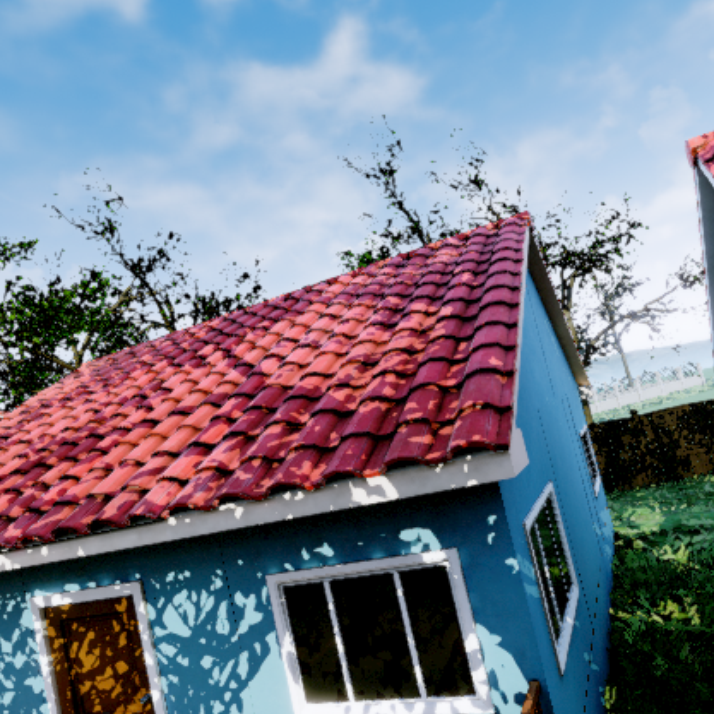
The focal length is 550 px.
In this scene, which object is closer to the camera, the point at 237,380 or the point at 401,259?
the point at 237,380

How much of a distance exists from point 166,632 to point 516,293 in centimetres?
533

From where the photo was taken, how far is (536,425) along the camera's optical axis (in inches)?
267

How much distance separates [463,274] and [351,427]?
132 inches

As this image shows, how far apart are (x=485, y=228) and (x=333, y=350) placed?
4063 mm

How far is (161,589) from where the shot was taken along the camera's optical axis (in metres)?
6.13

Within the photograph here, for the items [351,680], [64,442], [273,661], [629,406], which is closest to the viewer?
[351,680]

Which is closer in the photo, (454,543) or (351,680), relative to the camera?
(454,543)

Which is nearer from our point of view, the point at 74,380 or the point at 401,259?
the point at 401,259

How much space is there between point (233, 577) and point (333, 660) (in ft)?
4.25

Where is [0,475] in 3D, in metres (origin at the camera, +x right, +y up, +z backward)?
(-4.90, -1.67, -8.37)

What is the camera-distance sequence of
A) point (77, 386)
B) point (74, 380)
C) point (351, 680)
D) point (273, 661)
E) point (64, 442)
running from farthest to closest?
point (74, 380), point (77, 386), point (64, 442), point (273, 661), point (351, 680)

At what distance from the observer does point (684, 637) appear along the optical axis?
7.40 metres

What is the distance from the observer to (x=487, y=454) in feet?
12.8

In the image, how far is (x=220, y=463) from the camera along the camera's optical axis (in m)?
5.51

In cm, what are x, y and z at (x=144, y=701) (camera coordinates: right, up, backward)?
(-222, -368, -610)

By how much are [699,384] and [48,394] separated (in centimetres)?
6531

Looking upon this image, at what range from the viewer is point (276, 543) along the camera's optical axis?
5482 mm

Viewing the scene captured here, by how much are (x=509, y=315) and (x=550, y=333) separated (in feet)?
18.4

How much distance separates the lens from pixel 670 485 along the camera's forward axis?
16.1 m

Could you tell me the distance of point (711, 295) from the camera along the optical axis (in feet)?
25.6

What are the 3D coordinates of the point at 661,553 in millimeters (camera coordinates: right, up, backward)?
(6417, -4151, -10677)

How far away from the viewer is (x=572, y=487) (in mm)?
8313
